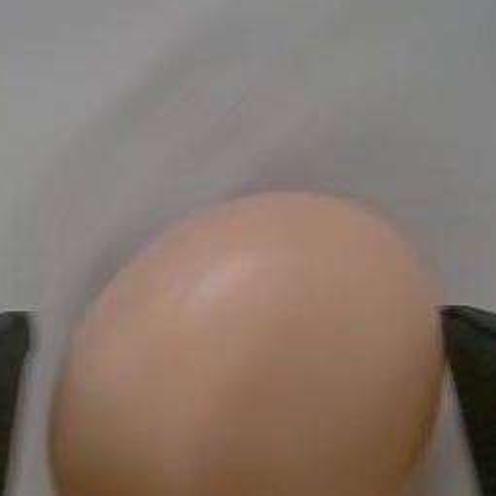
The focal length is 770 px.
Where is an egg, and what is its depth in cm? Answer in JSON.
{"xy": [242, 413], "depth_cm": 7.6}
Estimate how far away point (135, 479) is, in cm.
7.7
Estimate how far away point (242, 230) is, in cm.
8.9
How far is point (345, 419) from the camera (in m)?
0.078
